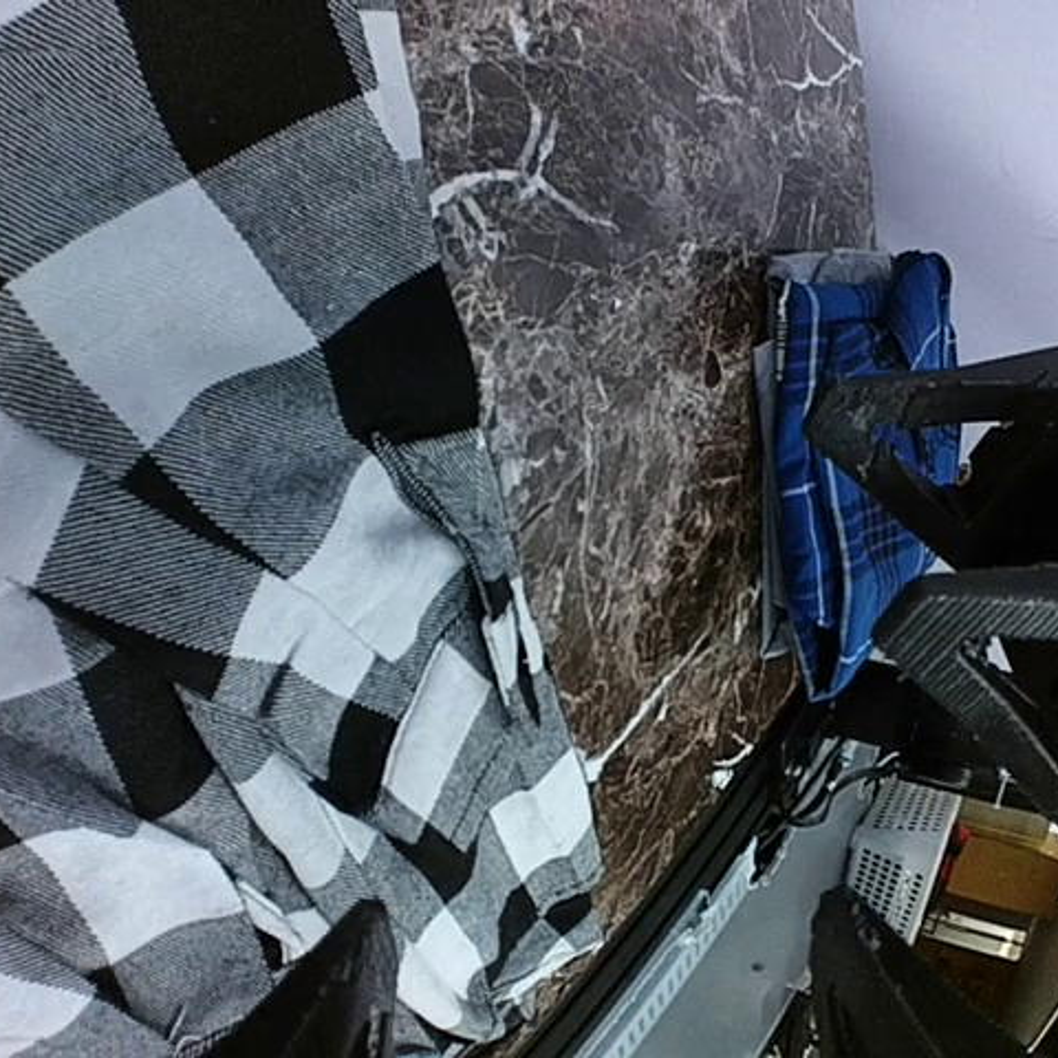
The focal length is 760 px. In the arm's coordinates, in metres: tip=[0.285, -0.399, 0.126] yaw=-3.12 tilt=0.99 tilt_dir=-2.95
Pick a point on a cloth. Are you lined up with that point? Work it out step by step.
Cloth: pixel (228, 688)
Spot straight below the gripper: (248, 740)
Gap right in the picture ≈ -0.005 m
Gap up in the picture ≈ 0.016 m
Picture right, in the arm's axes = (cos(yaw), sin(yaw)) = (cos(-3.12), sin(-3.12)) = (-1.000, -0.022)
Picture up, in the arm's axes = (-sin(yaw), cos(yaw)) = (0.022, -1.000)
Move = gap right × picture right + gap up × picture up = -0.005 × (-1.000, -0.022) + 0.016 × (0.022, -1.000) = (0.005, -0.016) m
Target = tip + move = (0.285, -0.399) + (0.005, -0.016) = (0.290, -0.415) m
Length of the move = √(0.005² + (-0.016)²) = 0.017 m
Lined up (within 0.02 m)? 0.017 < 0.02, so yes
